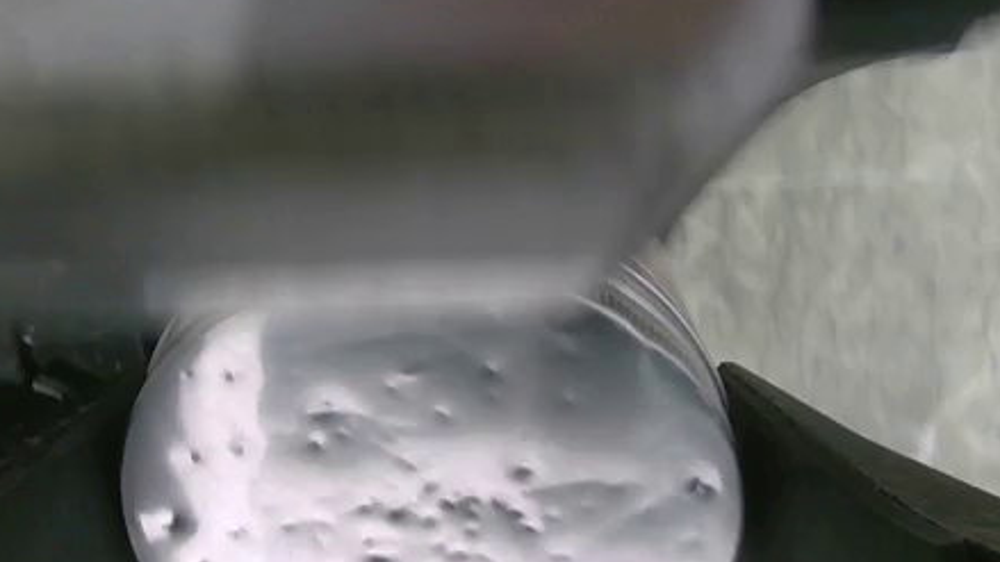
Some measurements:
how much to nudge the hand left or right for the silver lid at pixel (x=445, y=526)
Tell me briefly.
About 0.2 centimetres right.

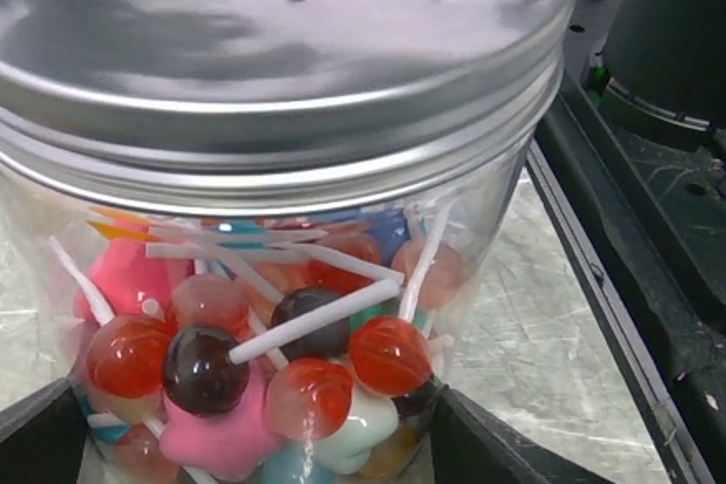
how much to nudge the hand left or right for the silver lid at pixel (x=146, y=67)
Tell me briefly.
About 0.8 centimetres left.

